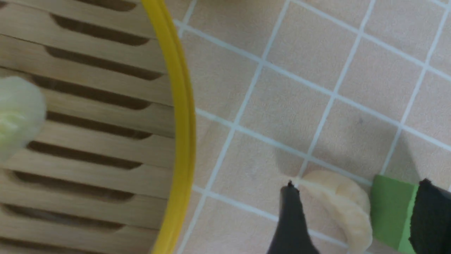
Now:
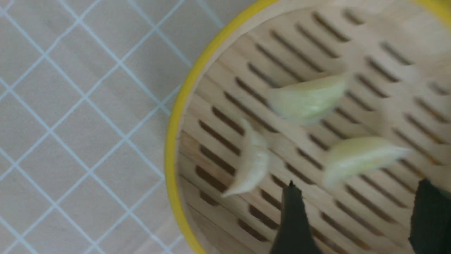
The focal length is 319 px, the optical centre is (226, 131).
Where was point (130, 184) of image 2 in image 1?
out of view
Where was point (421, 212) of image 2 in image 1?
on the gripper
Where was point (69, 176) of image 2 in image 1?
out of view
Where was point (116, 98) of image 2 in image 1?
out of view
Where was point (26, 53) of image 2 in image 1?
out of view
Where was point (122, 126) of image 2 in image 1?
out of view
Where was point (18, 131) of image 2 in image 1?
out of view
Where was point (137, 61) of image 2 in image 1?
out of view
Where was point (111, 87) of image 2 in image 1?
out of view
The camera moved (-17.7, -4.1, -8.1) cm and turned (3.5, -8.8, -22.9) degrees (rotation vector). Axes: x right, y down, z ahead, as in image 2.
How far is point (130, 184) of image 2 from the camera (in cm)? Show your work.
Match in image 1: out of view, so can't triangulate
Depth ~ 26.7 cm
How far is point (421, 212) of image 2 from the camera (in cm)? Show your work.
Match in image 1: it moves with the camera, so can't triangulate
Depth ~ 11.5 cm
